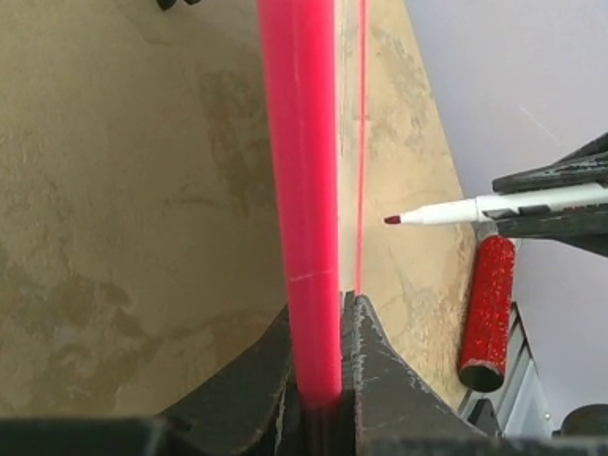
**Based on this photo, what's the distance between the surface at (477, 76) and the marker at pixel (562, 201)? Give it in cm.**
About 48.1 cm.

**Camera-to-red cylinder at pixel (488, 317) range? Give it in cm.**
About 56.0 cm.

**Tell me the depth offset from the marker at pixel (562, 201) to the surface at (135, 133). Give it in cm.**
About 6.1 cm.

**Now find how far the surface at (29, 141) is from the red cylinder at pixel (488, 317). Give it in cm.**
About 44.1 cm.

